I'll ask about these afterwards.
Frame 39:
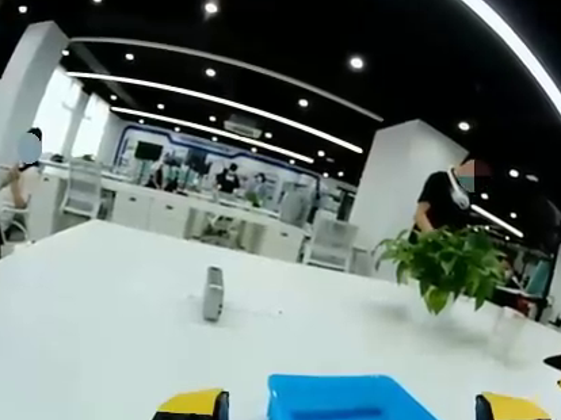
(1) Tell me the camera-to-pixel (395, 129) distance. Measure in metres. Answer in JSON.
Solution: {"answer_m": 3.61}
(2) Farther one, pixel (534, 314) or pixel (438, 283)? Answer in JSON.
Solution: {"answer": "pixel (534, 314)"}
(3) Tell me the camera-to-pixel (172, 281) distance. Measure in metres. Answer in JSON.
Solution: {"answer_m": 0.62}
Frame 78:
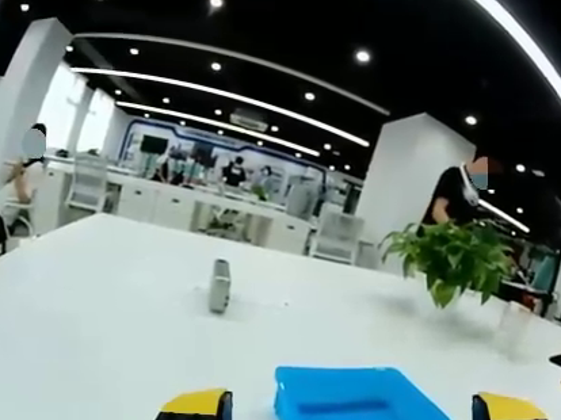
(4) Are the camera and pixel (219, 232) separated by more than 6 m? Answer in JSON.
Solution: {"answer": false}
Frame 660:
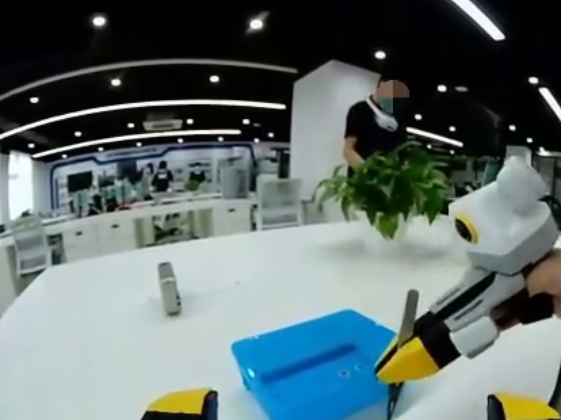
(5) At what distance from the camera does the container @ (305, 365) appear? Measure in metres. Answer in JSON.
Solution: {"answer_m": 0.31}
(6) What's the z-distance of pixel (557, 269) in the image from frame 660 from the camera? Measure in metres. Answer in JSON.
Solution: {"answer_m": 0.12}
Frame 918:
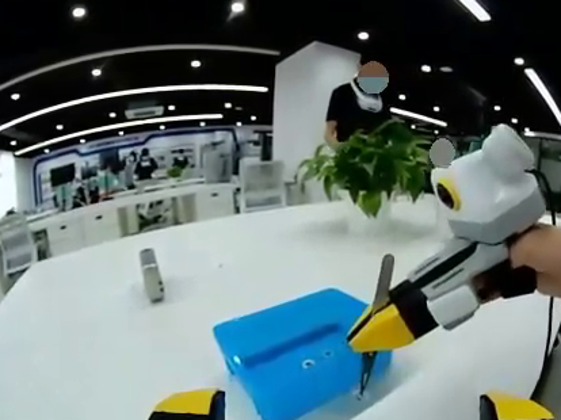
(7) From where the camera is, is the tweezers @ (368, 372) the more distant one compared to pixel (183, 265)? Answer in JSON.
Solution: {"answer": false}
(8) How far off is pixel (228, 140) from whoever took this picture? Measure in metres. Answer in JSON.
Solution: {"answer_m": 5.51}
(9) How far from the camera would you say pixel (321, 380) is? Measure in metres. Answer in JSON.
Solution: {"answer_m": 0.21}
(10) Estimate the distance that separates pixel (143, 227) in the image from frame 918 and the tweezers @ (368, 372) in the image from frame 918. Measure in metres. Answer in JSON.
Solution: {"answer_m": 4.50}
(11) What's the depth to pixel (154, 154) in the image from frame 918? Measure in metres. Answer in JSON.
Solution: {"answer_m": 5.19}
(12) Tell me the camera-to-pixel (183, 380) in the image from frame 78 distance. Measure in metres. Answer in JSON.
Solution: {"answer_m": 0.28}
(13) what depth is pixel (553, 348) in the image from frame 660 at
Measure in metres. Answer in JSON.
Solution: {"answer_m": 0.23}
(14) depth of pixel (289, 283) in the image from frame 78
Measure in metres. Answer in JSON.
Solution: {"answer_m": 0.76}
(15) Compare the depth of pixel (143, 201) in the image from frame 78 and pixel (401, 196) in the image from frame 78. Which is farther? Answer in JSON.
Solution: {"answer": "pixel (401, 196) in the image from frame 78"}
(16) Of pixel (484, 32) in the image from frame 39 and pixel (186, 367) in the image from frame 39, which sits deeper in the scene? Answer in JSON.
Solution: {"answer": "pixel (484, 32) in the image from frame 39"}
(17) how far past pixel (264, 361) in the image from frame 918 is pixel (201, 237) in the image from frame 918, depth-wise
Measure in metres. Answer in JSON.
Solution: {"answer_m": 0.60}
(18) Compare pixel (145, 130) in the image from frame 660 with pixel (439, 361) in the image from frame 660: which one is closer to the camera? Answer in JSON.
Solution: {"answer": "pixel (439, 361) in the image from frame 660"}
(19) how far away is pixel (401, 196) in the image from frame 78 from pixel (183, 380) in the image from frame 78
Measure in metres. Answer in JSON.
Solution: {"answer_m": 3.14}
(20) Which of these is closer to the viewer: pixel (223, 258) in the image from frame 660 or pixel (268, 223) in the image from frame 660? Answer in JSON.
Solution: {"answer": "pixel (223, 258) in the image from frame 660"}
